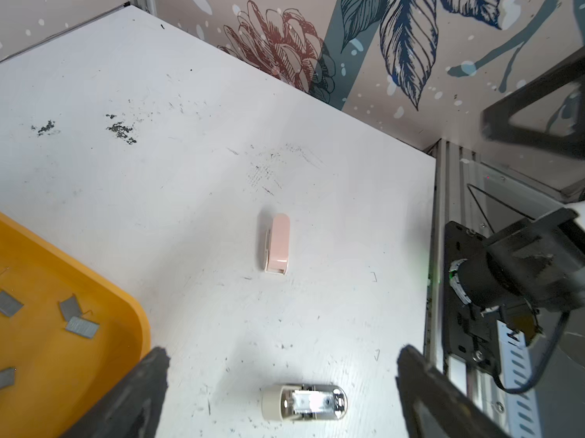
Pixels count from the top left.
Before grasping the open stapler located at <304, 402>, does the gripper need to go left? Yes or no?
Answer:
No
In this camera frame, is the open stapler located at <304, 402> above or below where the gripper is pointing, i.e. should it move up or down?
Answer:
Down
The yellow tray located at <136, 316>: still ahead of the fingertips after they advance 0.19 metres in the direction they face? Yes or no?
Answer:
No
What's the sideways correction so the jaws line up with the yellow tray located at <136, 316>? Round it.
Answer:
Left 0.12 metres
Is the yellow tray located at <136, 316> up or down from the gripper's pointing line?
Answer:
Down
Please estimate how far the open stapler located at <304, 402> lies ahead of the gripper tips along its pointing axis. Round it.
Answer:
0.08 metres
